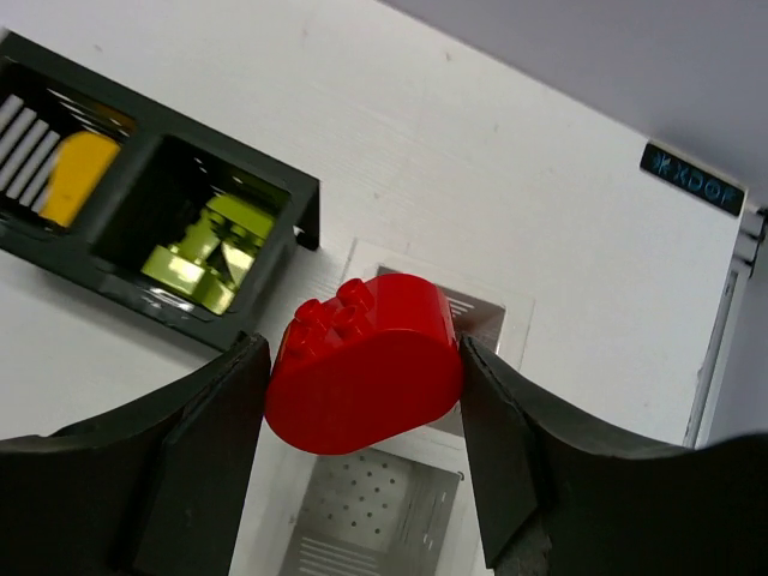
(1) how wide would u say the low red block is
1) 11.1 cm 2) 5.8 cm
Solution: 2)
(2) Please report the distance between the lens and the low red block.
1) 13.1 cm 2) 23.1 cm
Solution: 1)
